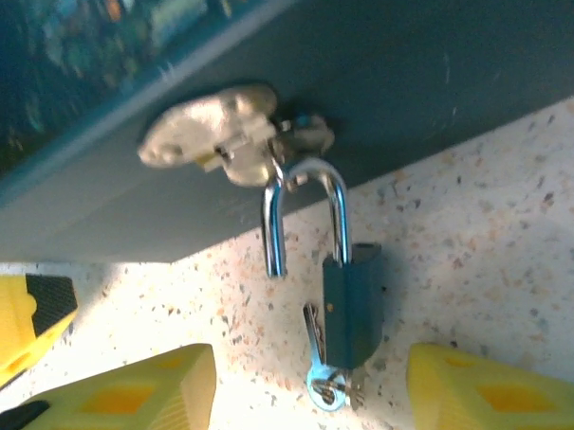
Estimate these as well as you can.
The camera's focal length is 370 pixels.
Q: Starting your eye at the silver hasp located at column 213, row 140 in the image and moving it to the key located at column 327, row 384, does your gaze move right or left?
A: right
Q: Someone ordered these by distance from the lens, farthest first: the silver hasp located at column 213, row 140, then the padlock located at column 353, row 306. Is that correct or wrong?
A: wrong
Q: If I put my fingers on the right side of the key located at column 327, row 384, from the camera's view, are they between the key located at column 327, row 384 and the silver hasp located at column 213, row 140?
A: no
